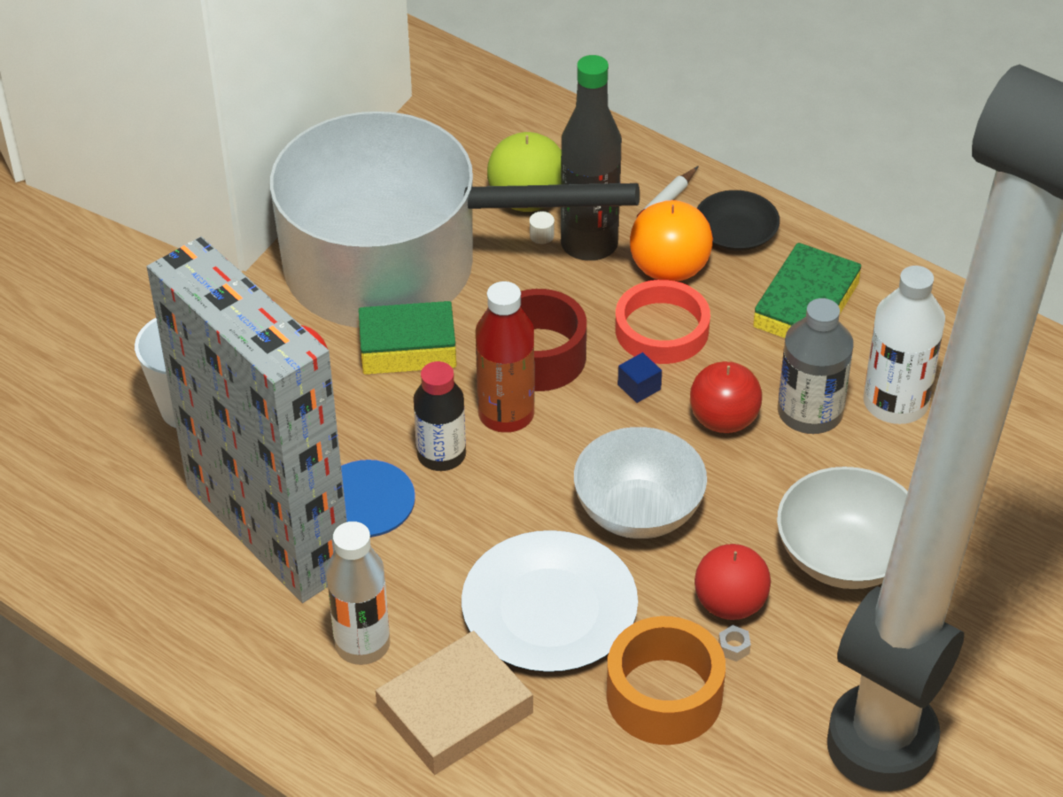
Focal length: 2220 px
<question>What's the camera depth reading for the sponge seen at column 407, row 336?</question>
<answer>2.15 m</answer>
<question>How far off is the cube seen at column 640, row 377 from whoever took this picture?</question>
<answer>2.12 m</answer>
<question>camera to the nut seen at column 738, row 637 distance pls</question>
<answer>1.94 m</answer>
